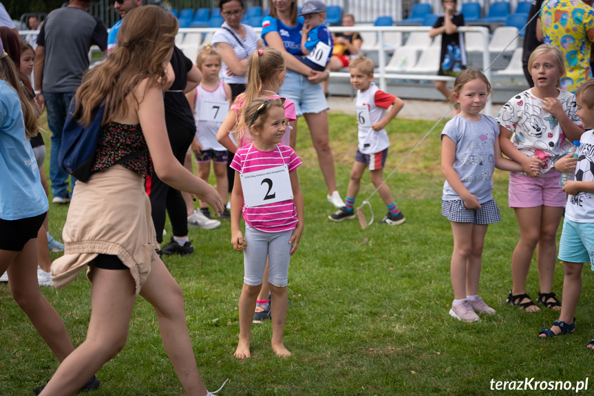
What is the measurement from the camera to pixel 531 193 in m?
4.07

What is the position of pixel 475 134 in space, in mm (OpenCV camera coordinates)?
(1182, -418, 3998)

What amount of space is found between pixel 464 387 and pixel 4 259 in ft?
8.00

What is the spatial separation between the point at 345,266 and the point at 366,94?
2.17 meters

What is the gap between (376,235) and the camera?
20.1 feet

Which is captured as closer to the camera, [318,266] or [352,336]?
[352,336]

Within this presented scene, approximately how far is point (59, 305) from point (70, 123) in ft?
7.38

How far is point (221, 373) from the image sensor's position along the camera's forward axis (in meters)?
3.40

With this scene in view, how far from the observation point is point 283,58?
3.84 meters

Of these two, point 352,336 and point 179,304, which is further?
point 352,336

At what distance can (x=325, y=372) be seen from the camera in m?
3.42

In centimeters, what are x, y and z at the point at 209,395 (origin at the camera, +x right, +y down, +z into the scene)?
(-43, 98, 299)

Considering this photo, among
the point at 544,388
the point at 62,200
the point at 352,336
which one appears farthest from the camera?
the point at 62,200

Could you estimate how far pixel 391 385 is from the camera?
10.7 feet

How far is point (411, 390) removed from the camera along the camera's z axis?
10.5 ft

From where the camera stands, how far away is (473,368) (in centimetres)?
344

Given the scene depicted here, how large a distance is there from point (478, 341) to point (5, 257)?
2.75m

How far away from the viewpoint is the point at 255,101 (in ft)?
11.3

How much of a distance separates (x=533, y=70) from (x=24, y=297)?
133 inches

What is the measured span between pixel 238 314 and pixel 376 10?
1422 centimetres

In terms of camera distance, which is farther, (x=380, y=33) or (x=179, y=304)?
(x=380, y=33)

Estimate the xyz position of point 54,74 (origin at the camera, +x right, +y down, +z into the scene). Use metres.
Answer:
(-2.80, -1.42, 6.97)

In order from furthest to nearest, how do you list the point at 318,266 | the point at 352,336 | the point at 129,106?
the point at 318,266
the point at 352,336
the point at 129,106
